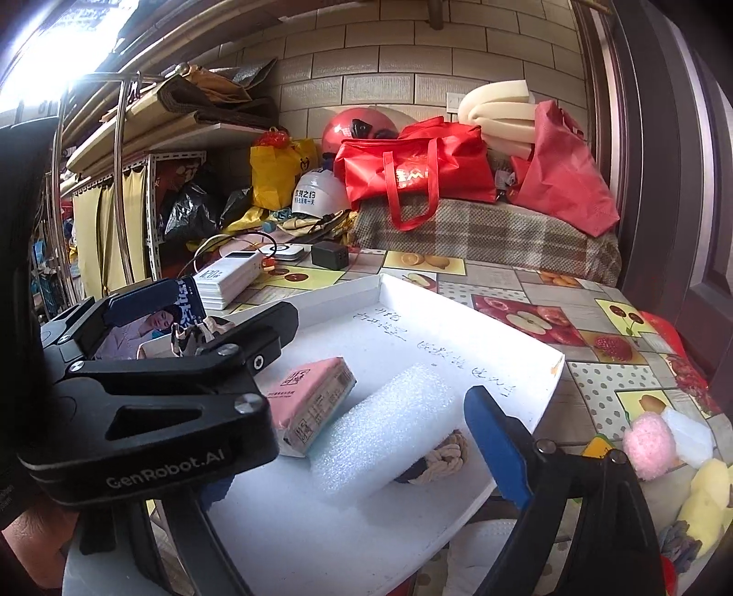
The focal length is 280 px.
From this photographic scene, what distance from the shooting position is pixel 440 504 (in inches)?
5.27

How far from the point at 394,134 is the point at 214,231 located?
2.116ft

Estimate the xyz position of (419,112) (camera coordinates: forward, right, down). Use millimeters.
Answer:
(801, 197, -698)

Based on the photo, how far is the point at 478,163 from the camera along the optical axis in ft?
1.889

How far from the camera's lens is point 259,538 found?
0.356 ft

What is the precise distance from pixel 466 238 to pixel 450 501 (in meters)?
0.613

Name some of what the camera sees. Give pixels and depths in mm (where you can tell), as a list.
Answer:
- white foam block [385, 423]: 139 mm
- knotted rope ball [442, 458]
- pink pom-pom [648, 444]

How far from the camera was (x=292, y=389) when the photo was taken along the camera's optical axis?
0.169 meters

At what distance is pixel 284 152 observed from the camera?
0.763 meters

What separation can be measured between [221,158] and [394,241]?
84.8cm

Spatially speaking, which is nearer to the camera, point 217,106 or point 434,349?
point 434,349

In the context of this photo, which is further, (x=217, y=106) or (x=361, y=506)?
(x=217, y=106)

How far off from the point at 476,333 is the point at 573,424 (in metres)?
0.135

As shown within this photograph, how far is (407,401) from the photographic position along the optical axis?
14.6 centimetres

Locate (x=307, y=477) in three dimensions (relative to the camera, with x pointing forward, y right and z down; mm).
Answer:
(150, -34, 102)

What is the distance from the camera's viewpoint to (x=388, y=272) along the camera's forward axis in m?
0.495

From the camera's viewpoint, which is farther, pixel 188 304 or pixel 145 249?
pixel 145 249

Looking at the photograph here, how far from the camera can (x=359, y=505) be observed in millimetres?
134
